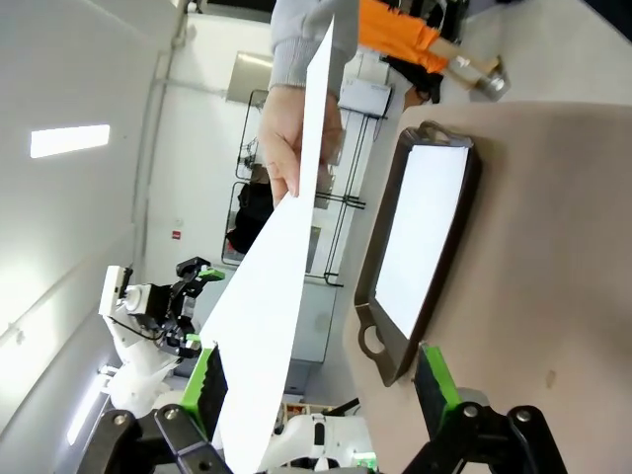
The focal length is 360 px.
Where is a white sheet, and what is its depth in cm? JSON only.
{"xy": [435, 168], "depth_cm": 53.1}
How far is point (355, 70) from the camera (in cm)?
358.5
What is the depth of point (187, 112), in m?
3.84
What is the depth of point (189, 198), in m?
4.19
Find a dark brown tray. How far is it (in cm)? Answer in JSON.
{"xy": [396, 340], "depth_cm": 57.0}
